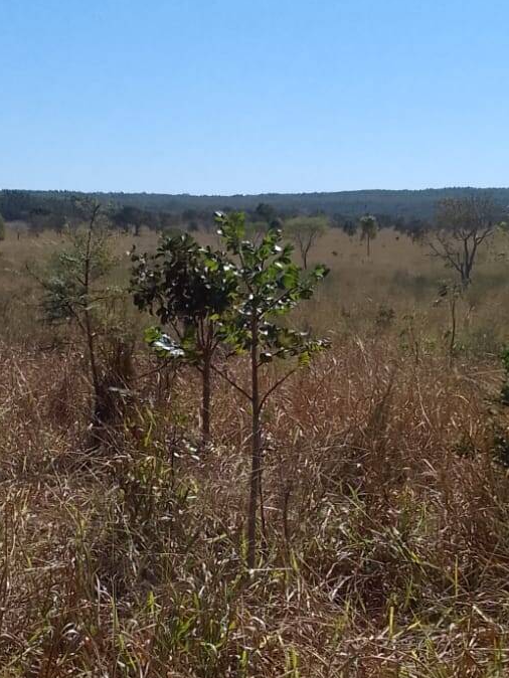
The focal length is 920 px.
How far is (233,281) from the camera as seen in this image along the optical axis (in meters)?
4.56

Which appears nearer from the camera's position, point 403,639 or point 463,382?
point 403,639

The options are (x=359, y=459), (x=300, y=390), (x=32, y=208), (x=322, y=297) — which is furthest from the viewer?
(x=32, y=208)

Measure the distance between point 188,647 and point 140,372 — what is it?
10.4ft

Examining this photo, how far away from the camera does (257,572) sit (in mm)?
3624

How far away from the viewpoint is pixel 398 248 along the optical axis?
3908cm

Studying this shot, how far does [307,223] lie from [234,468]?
23585mm

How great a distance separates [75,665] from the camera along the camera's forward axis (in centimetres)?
287

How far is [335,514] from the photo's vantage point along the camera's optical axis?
4.35 m

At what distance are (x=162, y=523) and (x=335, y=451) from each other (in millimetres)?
1482

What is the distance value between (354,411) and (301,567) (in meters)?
2.02

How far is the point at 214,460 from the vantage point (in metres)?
4.92

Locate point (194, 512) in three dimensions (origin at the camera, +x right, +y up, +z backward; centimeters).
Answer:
(-27, -76, -403)

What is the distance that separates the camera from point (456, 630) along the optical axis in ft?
11.2

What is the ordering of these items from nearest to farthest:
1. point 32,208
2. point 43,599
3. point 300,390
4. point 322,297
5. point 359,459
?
point 43,599 < point 359,459 < point 300,390 < point 322,297 < point 32,208

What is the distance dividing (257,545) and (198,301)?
5.07 feet

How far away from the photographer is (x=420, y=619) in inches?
143

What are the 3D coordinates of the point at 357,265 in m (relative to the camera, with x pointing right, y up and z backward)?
(3.12, 2.27, -28.90)

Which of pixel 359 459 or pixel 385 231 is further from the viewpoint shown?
pixel 385 231

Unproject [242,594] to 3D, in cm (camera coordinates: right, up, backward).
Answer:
(-5, -96, -345)

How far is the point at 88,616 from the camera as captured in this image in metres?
3.03

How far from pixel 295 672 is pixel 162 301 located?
253 cm

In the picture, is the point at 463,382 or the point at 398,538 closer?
the point at 398,538
